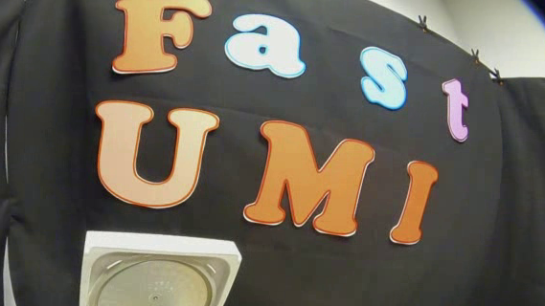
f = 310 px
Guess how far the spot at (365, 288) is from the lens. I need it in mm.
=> around 908 millimetres
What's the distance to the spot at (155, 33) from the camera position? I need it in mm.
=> around 771 millimetres
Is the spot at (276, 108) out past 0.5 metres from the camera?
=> yes
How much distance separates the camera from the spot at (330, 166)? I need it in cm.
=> around 87 centimetres
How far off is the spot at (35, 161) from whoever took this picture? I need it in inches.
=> around 27 inches
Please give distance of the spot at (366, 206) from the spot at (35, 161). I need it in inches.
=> around 39 inches
